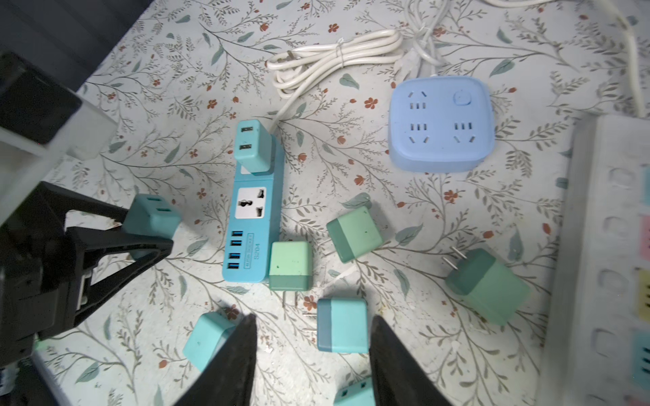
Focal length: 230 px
1. From the camera's view, would pushing the teal plug seen at column 481, row 281 on its right side make it slide toward the square blue socket block seen at column 341, row 333?
Yes.
2. Measuring the gap starting at the gripper and ending at the teal plug seen at column 481, row 281, which direction would the ruler point, from the camera's view, right or left?
Right.
